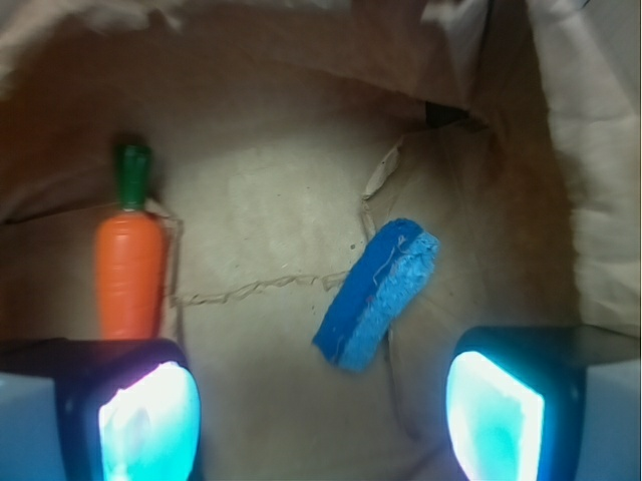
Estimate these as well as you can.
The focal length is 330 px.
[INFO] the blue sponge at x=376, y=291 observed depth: 13.6cm
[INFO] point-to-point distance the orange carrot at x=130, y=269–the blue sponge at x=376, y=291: 10.9cm
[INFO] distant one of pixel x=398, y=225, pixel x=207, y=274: pixel x=207, y=274
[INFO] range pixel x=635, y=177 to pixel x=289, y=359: 14.5cm
